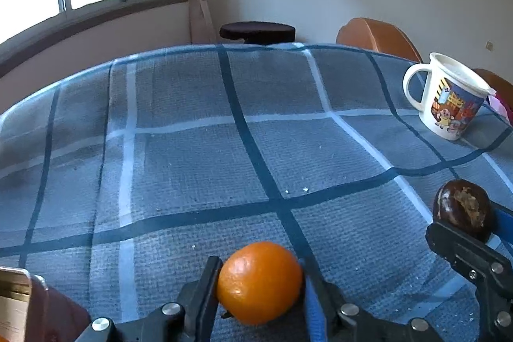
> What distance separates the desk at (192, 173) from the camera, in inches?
6.8 in.
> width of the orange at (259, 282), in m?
0.038 m.
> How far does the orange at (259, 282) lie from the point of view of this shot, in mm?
93 mm.
